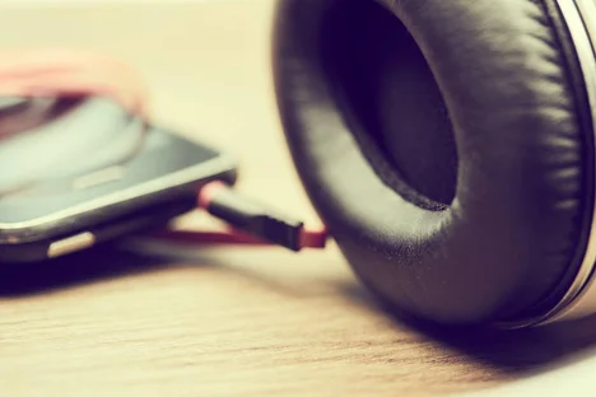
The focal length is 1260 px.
How far does the phone side button extend at its longest in inches? Digits only. Answer: 0.4
Depth of the phone side button from the viewer in inches? Digits only. Answer: 10.8
